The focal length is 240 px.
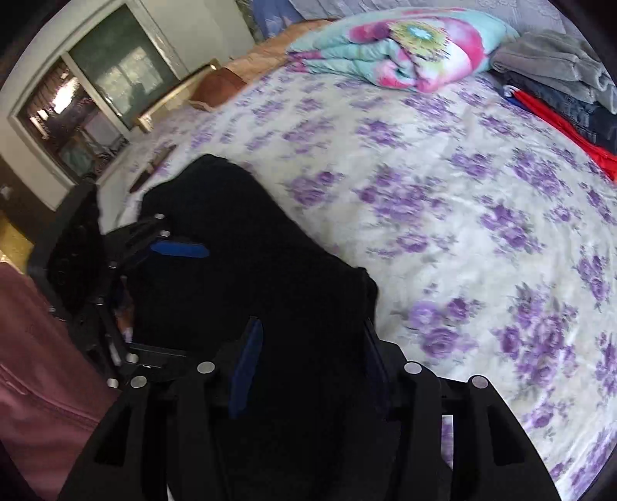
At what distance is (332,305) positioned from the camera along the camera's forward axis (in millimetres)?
144

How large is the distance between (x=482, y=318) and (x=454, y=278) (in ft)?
0.115

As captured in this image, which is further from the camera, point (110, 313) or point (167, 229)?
point (167, 229)

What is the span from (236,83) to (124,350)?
25.74 inches

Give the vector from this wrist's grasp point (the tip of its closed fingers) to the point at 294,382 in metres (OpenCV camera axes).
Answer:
(-0.010, 0.036, 0.004)

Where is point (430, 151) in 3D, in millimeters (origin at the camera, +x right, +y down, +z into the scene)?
(123, -114, 202)

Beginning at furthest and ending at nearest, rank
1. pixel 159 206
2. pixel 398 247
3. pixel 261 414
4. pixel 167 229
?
1. pixel 159 206
2. pixel 167 229
3. pixel 398 247
4. pixel 261 414

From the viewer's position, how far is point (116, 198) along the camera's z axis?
1.609 ft

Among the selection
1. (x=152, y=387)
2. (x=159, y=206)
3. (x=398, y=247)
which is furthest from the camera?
(x=159, y=206)

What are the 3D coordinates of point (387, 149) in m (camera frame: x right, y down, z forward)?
(0.079, -0.116, 0.215)

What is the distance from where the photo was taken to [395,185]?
195 mm

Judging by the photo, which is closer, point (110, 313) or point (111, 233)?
point (110, 313)

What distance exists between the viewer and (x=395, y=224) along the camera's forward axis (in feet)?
0.587

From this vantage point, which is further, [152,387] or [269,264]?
[269,264]

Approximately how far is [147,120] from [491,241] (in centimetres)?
169.5

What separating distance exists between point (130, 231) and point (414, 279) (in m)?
0.269

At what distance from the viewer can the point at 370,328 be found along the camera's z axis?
11.0cm

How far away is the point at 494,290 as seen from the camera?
0.417 ft

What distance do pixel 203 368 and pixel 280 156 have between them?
24.8 centimetres

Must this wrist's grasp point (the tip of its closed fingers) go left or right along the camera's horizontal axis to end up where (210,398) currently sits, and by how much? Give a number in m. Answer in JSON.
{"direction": "left", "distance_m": 0.035}

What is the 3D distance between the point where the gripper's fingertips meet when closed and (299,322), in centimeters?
2.0

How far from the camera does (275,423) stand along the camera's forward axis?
4.91 inches

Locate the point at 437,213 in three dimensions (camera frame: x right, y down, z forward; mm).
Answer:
(103, -40, 170)

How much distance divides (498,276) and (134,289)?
339mm

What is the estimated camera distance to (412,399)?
63 mm

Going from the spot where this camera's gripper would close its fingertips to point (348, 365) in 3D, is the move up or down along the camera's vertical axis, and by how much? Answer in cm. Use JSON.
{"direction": "down", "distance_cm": 2.4}

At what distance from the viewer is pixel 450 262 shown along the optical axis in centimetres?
14.9
